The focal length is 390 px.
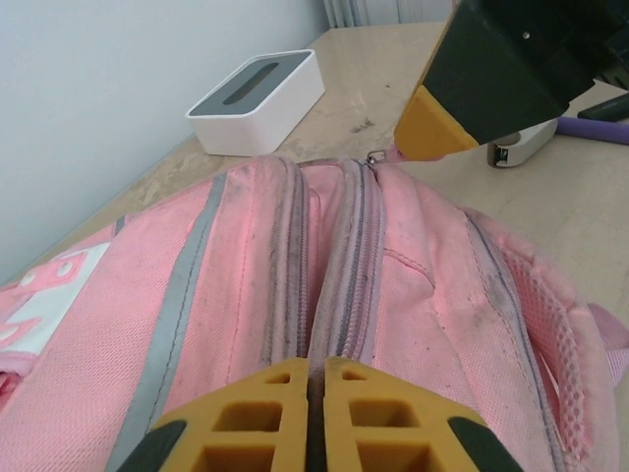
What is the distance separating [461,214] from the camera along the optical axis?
177mm

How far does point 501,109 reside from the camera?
146 millimetres

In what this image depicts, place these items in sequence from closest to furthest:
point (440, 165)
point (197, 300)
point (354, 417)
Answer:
point (354, 417) → point (197, 300) → point (440, 165)

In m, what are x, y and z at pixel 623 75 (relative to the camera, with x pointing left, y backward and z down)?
(-0.101, -0.123, -0.052)

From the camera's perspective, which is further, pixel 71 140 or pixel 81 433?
pixel 71 140

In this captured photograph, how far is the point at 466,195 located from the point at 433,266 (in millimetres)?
212

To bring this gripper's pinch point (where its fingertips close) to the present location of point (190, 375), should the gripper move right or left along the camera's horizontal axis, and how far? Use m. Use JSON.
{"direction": "left", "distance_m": 0.048}

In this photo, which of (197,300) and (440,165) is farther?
(440,165)

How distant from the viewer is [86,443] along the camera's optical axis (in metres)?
0.139

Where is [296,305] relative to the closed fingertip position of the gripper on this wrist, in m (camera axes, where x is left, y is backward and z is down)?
(0.007, -0.045, -0.010)

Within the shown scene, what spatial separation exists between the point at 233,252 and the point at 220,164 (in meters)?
0.364

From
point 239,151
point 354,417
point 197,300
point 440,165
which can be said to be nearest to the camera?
point 354,417

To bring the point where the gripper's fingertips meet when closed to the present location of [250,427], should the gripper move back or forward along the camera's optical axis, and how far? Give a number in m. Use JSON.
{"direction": "back", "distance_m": 0.019}

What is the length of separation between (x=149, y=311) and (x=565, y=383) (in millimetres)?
168

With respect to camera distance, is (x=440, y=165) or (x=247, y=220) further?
(x=440, y=165)

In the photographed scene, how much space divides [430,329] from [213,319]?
0.084m

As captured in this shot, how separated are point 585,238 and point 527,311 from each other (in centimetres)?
16.2

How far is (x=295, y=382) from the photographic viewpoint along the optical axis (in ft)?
0.255

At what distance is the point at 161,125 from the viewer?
0.636 m

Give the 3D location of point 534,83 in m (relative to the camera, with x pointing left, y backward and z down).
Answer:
(-0.079, -0.135, -0.054)

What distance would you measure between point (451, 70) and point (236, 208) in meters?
0.114

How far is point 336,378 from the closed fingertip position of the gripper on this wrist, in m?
0.016

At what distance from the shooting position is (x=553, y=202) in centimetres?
30.8

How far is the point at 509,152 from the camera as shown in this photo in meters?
0.340

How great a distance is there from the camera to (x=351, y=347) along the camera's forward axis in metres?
0.111

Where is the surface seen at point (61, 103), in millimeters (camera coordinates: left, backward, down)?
(336, -513, -178)

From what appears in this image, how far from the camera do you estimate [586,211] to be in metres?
0.292
